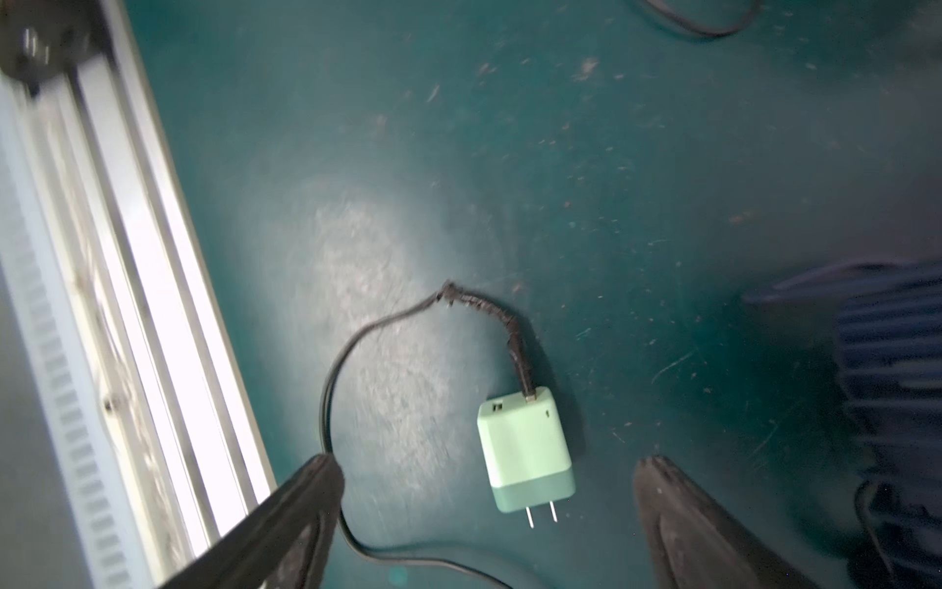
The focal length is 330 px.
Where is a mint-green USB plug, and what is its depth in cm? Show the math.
Location: (525, 446)
Opposite edges: (487, 469), (567, 448)
Size in the image = √((567 − 487)² + (469 − 448)²) = 83 px
True size ≈ 4.1 cm
Distance = focal length × true size ÷ size in the image = 330 × 4.1 ÷ 83 = 16.3 cm
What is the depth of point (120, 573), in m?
0.20
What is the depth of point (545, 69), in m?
0.20
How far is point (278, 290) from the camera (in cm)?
20.6
